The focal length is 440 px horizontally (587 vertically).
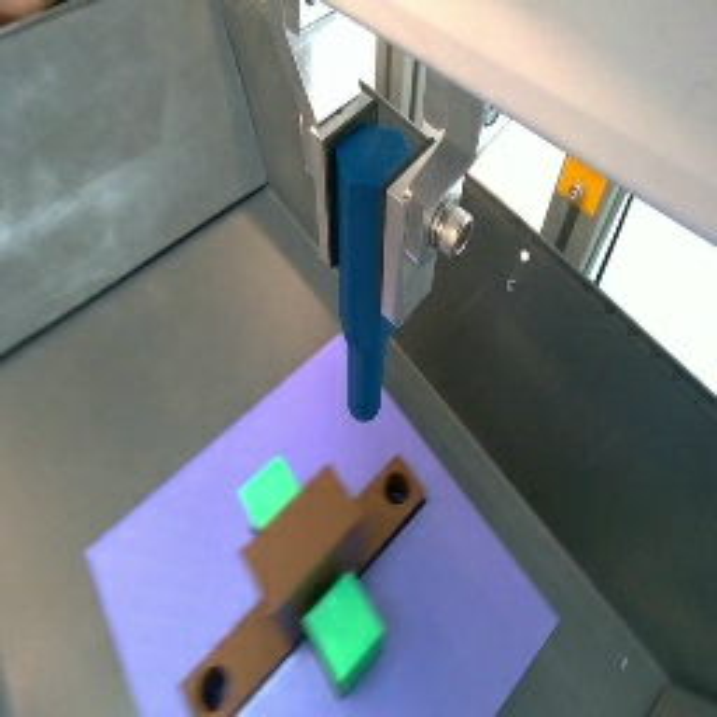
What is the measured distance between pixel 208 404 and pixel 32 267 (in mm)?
222

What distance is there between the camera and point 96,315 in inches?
18.40

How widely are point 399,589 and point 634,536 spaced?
16.9cm

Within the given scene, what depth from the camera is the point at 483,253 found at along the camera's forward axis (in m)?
0.343

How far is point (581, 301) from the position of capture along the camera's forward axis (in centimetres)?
29.3

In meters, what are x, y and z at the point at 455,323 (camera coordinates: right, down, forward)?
(0.091, -0.023, 0.381)

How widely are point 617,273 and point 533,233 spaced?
0.092 metres

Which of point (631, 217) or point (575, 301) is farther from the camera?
point (631, 217)

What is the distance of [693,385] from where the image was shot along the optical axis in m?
0.254

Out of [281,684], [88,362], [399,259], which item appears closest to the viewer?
[399,259]

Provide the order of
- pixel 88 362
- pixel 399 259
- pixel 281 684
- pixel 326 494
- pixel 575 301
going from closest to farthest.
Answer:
pixel 399 259
pixel 326 494
pixel 281 684
pixel 575 301
pixel 88 362

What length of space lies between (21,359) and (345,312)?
44.1cm

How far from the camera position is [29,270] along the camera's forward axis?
0.447 meters

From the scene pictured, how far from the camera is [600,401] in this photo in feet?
0.984

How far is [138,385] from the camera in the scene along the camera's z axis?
0.428m

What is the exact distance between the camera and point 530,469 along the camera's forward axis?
0.358 meters

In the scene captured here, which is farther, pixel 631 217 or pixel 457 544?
pixel 631 217

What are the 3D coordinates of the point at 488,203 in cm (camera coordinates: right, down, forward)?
(10.4, -8.8, 32.9)

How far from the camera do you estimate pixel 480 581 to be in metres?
0.292

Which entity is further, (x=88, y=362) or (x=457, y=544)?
(x=88, y=362)

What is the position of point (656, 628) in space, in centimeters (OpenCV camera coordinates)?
(21.8, 14.5, 30.9)

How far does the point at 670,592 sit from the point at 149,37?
622mm

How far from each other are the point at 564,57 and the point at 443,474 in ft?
0.931
